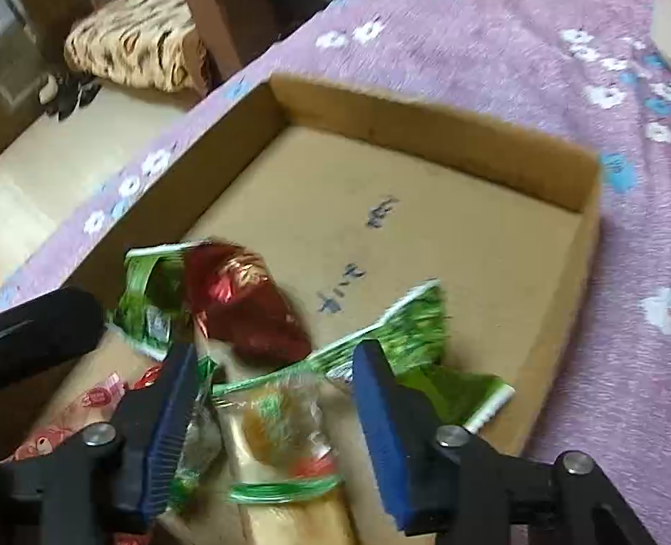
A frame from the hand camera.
| farther one between pixel column 100, row 369 and pixel column 552, row 354 | pixel column 100, row 369 |
| pixel column 244, row 41 depth from viewpoint | 119.2 cm |
| pixel column 558, row 121-pixel column 296, row 342 closer to camera | pixel column 296, row 342 |
| pixel column 260, row 528 depth | 13.6 cm |
| d(pixel column 558, row 121, pixel column 106, row 486) | 26.8 cm |
| depth to pixel column 106, row 486 | 6.1 cm |
